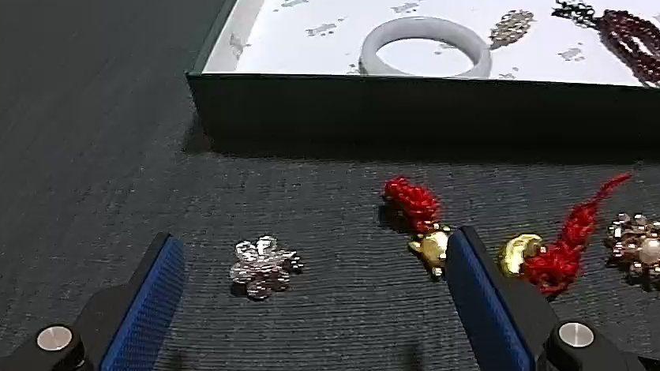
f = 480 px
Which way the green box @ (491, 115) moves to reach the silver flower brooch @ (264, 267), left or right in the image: left.
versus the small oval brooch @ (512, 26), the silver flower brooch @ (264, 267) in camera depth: closer
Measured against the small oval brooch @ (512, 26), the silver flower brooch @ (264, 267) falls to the left in the image.
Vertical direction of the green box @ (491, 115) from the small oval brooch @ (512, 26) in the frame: down
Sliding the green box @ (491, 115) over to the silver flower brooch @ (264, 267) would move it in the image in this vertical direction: down.
